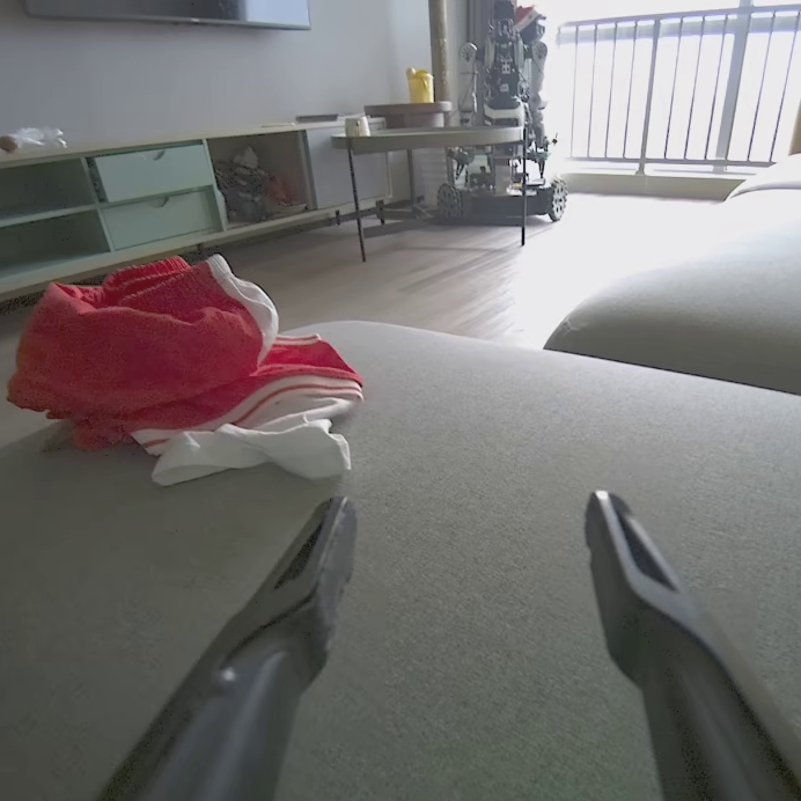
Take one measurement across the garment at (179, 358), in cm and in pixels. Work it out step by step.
Actual size: about 20.7 cm
Opposite edges: (29, 321), (356, 402)
Size in pixels = sqrt((356 - 29)^2 + (402 - 321)^2) = 337 px
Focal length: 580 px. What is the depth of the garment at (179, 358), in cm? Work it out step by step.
Depth = focal length * actual size / size in pixels = 580 * 20.7 / 337 = 35.6 cm
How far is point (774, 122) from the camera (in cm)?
289.2
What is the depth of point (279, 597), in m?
0.084
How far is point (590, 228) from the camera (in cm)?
260.0
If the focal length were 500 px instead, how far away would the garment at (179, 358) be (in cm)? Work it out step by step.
Depth = focal length * actual size / size in pixels = 500 * 20.7 / 337 = 30.7 cm
